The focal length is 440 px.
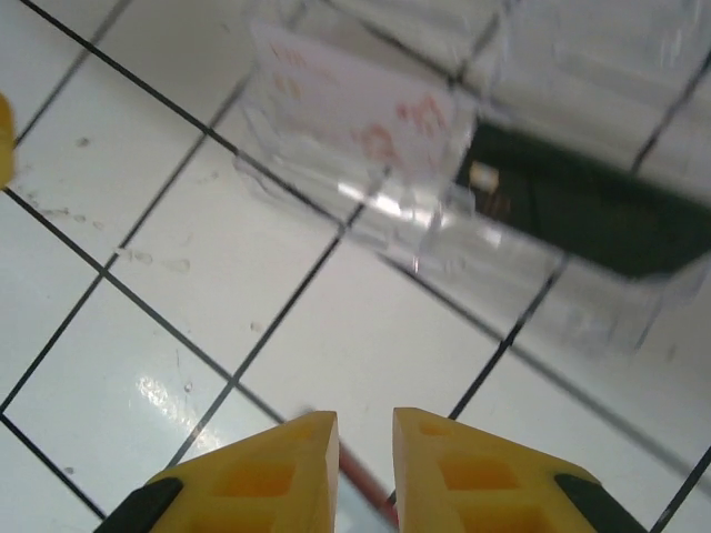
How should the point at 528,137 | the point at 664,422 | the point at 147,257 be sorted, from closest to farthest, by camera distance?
1. the point at 528,137
2. the point at 664,422
3. the point at 147,257

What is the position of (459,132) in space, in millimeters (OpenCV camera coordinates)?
(39, -52, 165)

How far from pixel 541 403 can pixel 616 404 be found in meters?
0.03

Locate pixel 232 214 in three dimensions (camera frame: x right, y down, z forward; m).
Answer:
(-0.067, -0.031, 0.241)

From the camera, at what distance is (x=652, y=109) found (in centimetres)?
21.7

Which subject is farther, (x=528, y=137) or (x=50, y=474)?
(x=50, y=474)

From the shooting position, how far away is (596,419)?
0.670ft

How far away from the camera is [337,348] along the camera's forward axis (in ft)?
0.74

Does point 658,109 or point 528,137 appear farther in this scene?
point 658,109

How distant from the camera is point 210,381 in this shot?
0.23 metres

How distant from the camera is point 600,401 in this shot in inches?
8.07

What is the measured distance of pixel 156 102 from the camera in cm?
25.7

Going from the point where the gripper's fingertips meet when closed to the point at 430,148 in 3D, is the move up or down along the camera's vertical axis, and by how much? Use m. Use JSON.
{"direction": "up", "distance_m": 0.085}

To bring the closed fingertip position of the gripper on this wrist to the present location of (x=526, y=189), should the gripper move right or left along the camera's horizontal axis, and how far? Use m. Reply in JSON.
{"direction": "right", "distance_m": 0.064}

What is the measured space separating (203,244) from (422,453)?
201 millimetres

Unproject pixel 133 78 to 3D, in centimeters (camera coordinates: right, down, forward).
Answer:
(-13.3, -11.6, 26.1)

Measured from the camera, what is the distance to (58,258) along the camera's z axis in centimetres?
25.3

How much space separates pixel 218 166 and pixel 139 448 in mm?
159

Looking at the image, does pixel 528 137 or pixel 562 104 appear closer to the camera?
pixel 528 137

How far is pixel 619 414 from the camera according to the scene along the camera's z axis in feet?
0.67

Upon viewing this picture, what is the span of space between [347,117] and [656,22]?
0.563 ft

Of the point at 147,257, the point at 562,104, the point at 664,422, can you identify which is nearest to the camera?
the point at 664,422

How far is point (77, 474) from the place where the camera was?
23.6 cm

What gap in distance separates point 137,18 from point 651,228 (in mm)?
298

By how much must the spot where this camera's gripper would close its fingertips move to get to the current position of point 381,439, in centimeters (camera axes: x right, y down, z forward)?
(1.1, 4.9, 12.4)

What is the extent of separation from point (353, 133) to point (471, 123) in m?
0.06

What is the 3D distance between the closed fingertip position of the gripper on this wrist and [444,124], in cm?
11.9
